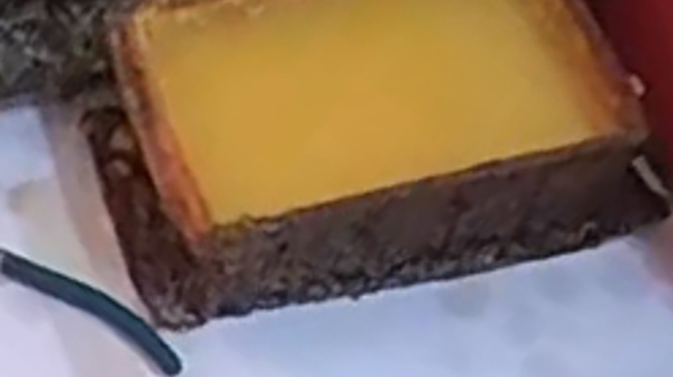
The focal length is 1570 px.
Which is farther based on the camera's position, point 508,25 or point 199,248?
point 508,25

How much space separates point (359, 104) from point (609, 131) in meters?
0.106

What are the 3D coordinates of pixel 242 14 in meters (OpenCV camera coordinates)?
(-0.041, -0.075, 0.681)

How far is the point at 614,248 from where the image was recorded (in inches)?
27.54

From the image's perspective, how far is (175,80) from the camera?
2.167 feet

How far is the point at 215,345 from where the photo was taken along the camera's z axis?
64.4cm

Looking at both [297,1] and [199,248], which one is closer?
[199,248]

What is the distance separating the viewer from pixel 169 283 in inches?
25.85

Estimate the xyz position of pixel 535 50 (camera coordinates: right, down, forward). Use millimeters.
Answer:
(86, -60, 696)

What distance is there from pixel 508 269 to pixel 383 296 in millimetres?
56

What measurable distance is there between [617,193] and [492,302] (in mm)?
74

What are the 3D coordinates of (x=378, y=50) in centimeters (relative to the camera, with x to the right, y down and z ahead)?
(1.8, -6.0, 69.5)

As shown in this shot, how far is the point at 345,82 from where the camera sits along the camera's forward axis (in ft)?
2.260

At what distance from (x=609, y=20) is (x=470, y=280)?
12.6cm

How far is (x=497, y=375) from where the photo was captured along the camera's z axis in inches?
25.98

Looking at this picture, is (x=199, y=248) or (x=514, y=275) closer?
(x=199, y=248)

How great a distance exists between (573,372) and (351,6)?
18.5 cm

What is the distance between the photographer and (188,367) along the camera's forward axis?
25.02 inches

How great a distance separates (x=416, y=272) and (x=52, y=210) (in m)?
0.162

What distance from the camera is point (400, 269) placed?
26.58 inches

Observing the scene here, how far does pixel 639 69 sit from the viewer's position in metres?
0.676
